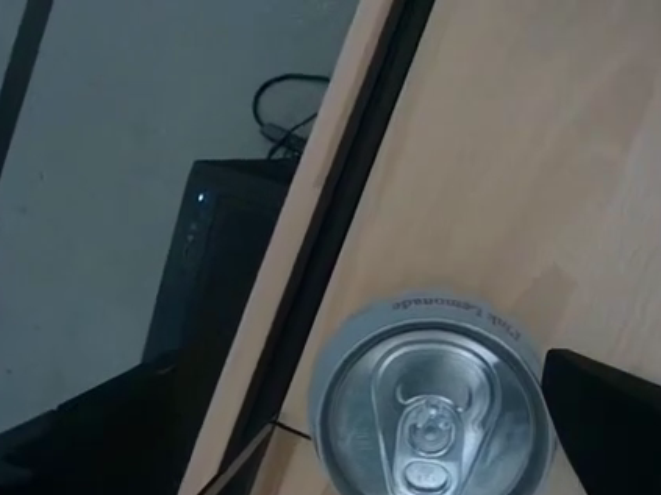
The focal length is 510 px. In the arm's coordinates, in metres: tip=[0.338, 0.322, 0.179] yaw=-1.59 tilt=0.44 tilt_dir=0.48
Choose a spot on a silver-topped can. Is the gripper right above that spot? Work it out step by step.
Silver-topped can: at (433, 431)
Spot straight below the gripper: (385, 366)
Offset right in the image ≈ 0.012 m
Offset up in the image ≈ -0.015 m
Image right, in the arm's axes = (cos(yaw), sin(yaw)) = (cos(-1.59), sin(-1.59)) = (-0.019, -1.000)
Image up, in the arm's axes = (-sin(yaw), cos(yaw)) = (1.000, -0.019)
Move = offset right · image right + offset up · image up = 0.012 · (-0.019, -1.000) + (-0.015) · (1.000, -0.019) = (-0.015, -0.012) m
Goal = tip + move = (0.338, 0.322) + (-0.015, -0.012) = (0.323, 0.310) m
Length of the move = √((-0.015)² + (-0.012)²) = 0.019 m
Lined up (within 0.02 m)? 0.019 < 0.02, so yes
